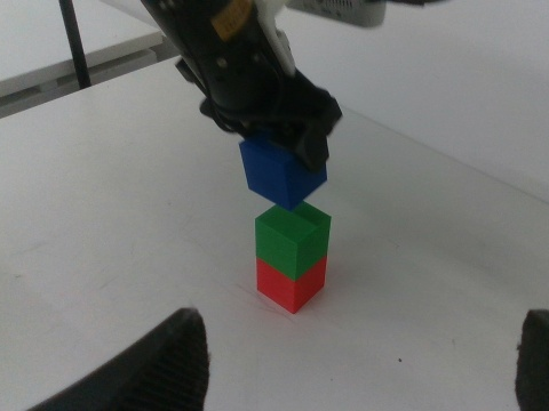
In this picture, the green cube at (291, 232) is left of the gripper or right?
I'd say left.

